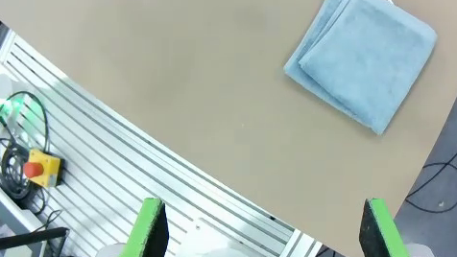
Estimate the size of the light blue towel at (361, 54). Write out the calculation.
Real size ≈ 17.8 cm
Opposite edges: (312, 24), (411, 85)
Apparent size = sqrt((411 - 312)^2 + (85 - 24)^2) = 116 px
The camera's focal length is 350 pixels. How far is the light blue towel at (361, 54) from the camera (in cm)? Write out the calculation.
Distance = focal length * real size / apparent size = 350 * 17.8 / 116 = 53.7 cm
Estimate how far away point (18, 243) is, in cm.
51.7
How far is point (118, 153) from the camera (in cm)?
72.2
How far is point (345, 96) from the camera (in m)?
0.488
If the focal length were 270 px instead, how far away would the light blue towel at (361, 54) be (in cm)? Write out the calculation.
Distance = focal length * real size / apparent size = 270 * 17.8 / 116 = 41.4 cm
